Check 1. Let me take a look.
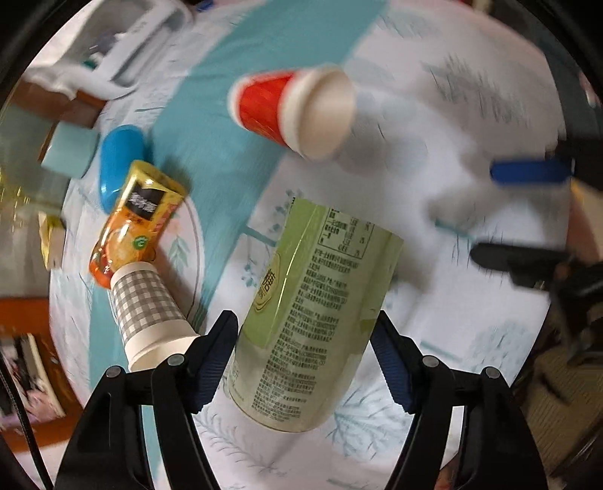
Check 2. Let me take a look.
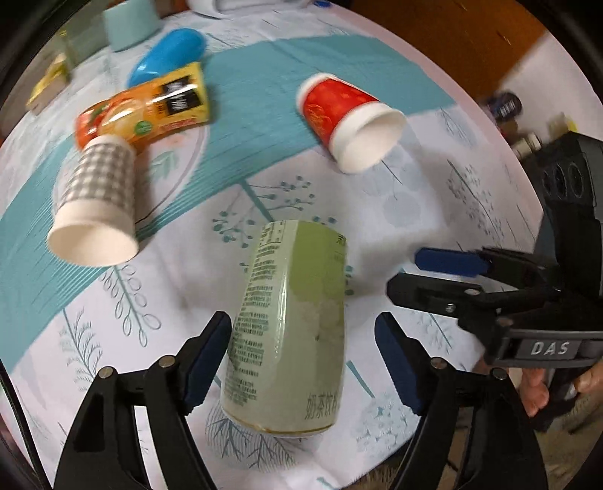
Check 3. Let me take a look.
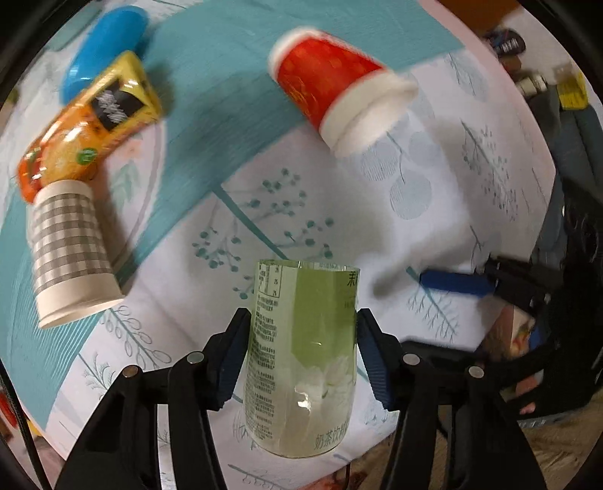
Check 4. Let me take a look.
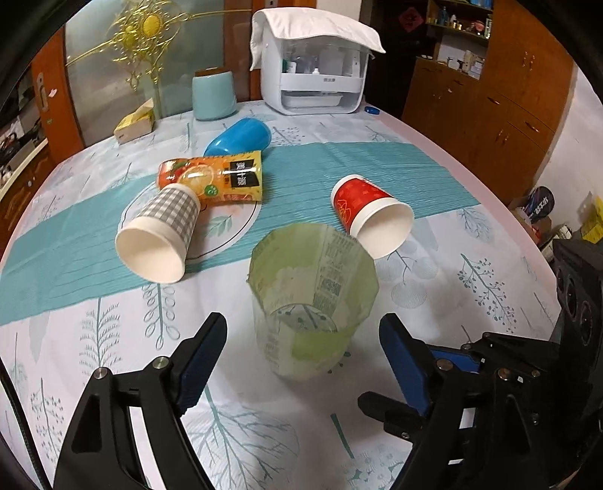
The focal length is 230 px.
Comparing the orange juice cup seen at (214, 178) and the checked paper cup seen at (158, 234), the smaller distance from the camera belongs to the checked paper cup.
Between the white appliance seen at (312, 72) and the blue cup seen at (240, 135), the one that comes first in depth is the blue cup.
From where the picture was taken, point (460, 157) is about 55.3 inches away.
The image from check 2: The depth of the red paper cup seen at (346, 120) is 5.5 inches.
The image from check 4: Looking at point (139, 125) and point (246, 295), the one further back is point (139, 125).
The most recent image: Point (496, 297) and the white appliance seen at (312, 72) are 22.6 inches apart.
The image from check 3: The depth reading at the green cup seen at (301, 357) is 3.6 inches.
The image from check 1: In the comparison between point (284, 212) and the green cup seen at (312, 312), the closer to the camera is the green cup seen at (312, 312).
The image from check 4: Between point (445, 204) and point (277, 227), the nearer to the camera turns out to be point (277, 227).
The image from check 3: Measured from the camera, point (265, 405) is 3.6 inches away.
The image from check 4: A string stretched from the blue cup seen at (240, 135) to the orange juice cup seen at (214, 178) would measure 4.1 inches.
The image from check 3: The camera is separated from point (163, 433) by 5.5 inches.
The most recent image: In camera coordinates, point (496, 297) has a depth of 8.4 inches.
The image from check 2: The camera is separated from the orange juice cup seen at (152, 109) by 5.1 inches.
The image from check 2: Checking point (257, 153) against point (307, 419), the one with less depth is point (307, 419).
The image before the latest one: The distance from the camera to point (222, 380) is 2.9 inches.
